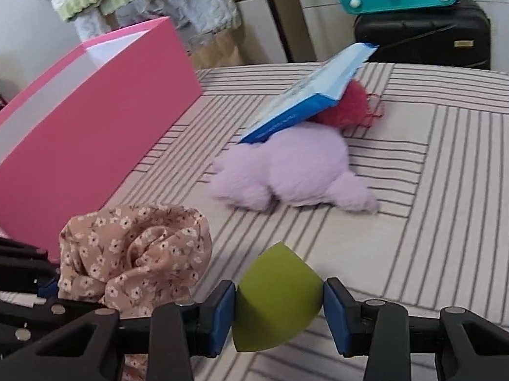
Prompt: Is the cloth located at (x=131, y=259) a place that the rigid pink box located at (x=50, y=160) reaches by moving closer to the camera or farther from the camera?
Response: closer

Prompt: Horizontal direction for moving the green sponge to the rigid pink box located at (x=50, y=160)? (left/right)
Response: left

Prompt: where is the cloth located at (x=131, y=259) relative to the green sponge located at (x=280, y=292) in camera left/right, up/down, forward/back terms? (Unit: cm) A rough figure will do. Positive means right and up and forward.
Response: (-7, +1, +2)

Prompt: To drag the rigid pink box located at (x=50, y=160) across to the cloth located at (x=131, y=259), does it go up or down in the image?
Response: down

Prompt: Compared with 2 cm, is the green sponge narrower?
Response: no

